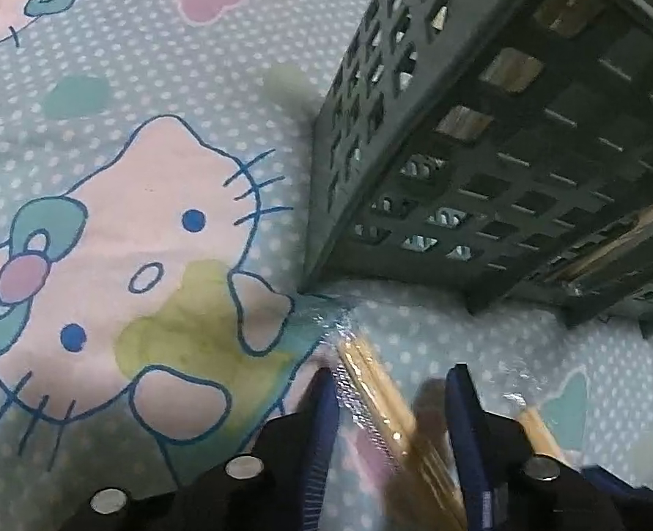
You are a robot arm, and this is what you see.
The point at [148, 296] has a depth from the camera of 111 millimeters.
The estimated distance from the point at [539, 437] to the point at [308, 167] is 118 millimeters.
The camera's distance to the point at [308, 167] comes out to 145 millimeters.
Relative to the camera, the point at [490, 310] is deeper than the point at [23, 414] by 57 millimeters.
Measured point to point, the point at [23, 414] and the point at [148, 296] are 46 millimeters apart.
